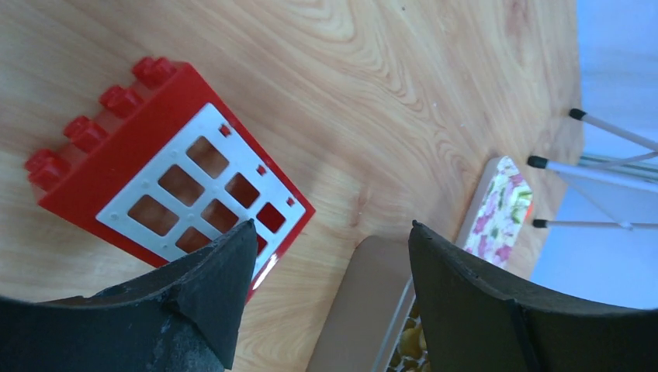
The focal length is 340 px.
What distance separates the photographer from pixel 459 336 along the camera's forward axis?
0.299 ft

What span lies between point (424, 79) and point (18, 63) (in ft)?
0.81

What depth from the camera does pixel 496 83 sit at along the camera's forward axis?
374 mm

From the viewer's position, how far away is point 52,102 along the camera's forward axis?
117 mm

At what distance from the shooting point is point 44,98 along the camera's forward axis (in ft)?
0.38

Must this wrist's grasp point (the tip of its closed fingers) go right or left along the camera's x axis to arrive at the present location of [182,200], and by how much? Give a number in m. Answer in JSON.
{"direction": "left", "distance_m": 0.056}

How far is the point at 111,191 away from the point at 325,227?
14.7 cm

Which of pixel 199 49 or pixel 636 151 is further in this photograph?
pixel 636 151

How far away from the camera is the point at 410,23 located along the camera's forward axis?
0.24 metres

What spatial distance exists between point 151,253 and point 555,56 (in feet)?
1.93

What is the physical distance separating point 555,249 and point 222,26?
3.244 ft

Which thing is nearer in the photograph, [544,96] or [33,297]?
[33,297]

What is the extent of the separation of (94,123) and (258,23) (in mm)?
91

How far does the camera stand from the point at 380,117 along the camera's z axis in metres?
0.25

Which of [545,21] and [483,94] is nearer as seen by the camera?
[483,94]

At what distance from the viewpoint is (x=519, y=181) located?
0.49m

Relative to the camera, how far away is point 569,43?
52.6 centimetres

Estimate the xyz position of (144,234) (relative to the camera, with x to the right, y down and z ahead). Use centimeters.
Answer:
(-6.8, 1.6, 11.9)

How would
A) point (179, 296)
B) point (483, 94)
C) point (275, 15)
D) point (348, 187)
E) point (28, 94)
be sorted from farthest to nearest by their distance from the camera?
point (483, 94) > point (348, 187) > point (275, 15) > point (28, 94) > point (179, 296)

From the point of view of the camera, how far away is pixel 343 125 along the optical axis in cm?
22.2

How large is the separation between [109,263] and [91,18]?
9.7cm

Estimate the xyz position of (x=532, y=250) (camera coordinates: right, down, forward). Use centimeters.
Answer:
(45.3, 14.1, 76.4)

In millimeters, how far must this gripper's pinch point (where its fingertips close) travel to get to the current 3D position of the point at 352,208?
105

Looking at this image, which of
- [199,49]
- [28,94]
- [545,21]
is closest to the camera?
[28,94]

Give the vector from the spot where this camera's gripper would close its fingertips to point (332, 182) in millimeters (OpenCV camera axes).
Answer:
(0, -22, 80)

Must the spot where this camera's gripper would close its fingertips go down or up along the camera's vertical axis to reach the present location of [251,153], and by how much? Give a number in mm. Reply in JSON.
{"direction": "up", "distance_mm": 32}

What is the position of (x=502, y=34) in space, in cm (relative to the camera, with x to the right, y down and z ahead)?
(17.7, -16.4, 35.1)
